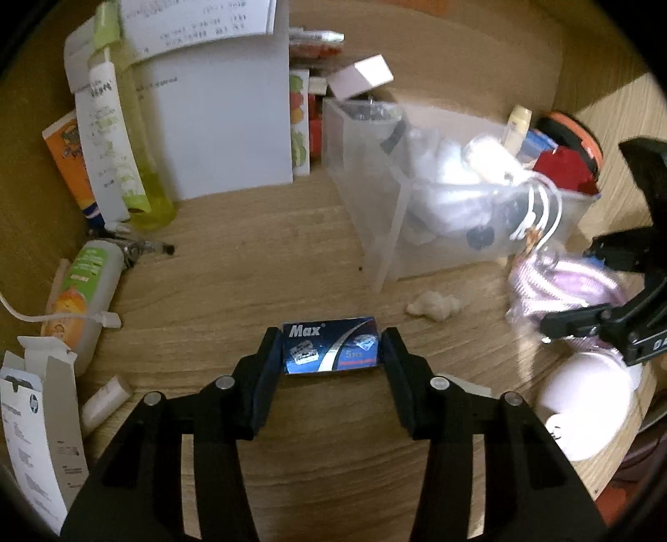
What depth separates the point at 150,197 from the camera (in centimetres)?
16.8

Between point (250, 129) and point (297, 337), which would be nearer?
point (297, 337)

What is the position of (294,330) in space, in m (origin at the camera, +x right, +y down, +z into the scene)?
(-0.019, 0.030, 0.121)

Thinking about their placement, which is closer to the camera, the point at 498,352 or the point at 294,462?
the point at 294,462

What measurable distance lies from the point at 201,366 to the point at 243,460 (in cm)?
5.6

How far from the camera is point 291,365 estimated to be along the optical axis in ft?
0.363

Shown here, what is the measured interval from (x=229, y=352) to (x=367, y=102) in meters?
0.236

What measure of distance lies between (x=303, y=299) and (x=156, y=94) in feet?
0.687

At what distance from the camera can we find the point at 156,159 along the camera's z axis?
177 mm

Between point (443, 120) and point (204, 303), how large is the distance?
0.287 metres

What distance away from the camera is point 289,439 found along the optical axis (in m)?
0.100

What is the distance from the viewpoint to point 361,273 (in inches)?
6.60

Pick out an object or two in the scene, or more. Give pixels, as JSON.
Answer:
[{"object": "white round case", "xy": [583, 400]}]

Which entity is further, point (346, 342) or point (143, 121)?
point (143, 121)

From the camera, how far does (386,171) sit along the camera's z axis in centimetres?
11.1

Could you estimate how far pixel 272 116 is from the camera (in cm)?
18.4

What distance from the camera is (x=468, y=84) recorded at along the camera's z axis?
0.288m

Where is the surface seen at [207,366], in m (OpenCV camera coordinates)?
(-0.068, 0.053, 0.120)
